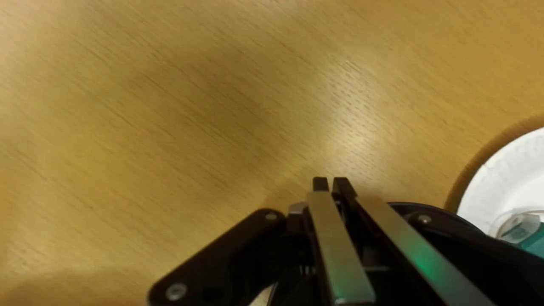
In this picture, how far from the camera is the spot at (403, 244) in cm? -> Around 8.8 cm
Find the distance between the spot at (160, 262) and the spot at (456, 55). (Unit: cm) -> Around 29.7 cm
From the camera, how far is the spot at (291, 160) in cm? -> Around 25.3 cm
Between the spot at (291, 160) and the spot at (403, 244), how far is it in cm? -> Around 16.8 cm
please estimate depth for the spot at (86, 109)
(Unit: cm) -> Around 24.3 cm
What's the camera depth reading for the spot at (160, 262) in cm? -> Around 24.9 cm
